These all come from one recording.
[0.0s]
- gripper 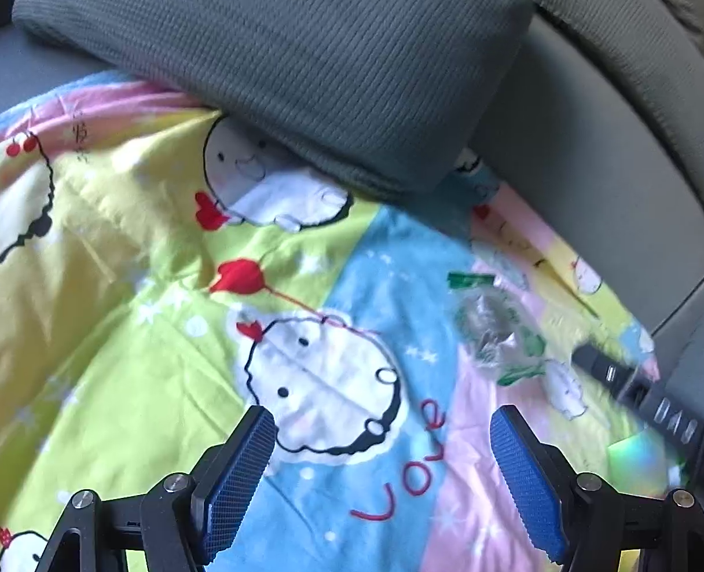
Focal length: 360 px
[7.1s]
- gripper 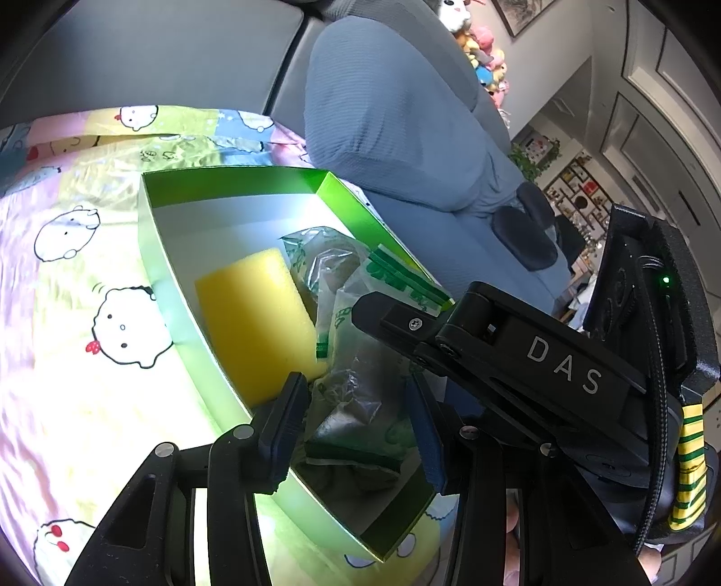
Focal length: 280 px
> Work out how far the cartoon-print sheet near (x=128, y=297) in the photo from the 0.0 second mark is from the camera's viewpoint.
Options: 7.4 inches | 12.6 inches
7.4 inches
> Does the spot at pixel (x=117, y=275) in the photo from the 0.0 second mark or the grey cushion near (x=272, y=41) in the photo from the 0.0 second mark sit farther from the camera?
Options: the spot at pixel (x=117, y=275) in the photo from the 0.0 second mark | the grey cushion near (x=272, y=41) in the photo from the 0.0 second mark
the grey cushion near (x=272, y=41) in the photo from the 0.0 second mark
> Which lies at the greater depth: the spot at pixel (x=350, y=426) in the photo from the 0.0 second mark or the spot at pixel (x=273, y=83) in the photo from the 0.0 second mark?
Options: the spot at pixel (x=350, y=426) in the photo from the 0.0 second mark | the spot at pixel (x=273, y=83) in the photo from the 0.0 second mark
the spot at pixel (x=273, y=83) in the photo from the 0.0 second mark
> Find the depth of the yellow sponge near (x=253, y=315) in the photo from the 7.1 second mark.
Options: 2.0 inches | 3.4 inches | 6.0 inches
6.0 inches
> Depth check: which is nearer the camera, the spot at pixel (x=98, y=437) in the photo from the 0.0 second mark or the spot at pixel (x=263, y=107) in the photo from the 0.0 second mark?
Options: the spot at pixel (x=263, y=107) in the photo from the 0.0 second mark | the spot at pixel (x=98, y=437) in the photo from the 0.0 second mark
the spot at pixel (x=98, y=437) in the photo from the 0.0 second mark
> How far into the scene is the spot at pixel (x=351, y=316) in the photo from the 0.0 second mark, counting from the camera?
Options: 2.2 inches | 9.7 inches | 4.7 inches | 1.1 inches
9.7 inches
